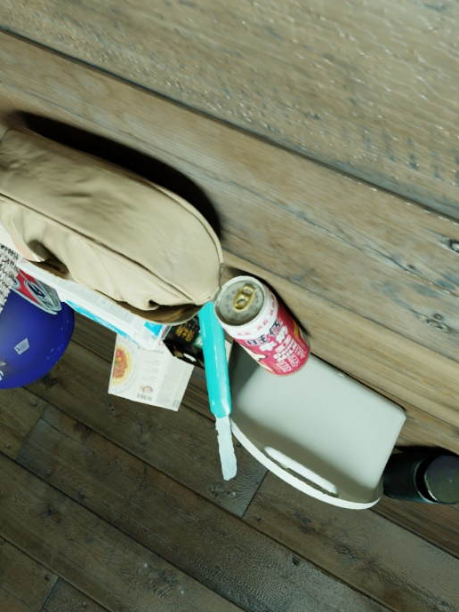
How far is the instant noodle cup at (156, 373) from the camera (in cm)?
110.3
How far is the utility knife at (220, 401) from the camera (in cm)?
84.7
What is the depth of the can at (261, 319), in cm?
76.0
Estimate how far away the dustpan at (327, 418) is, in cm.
95.1
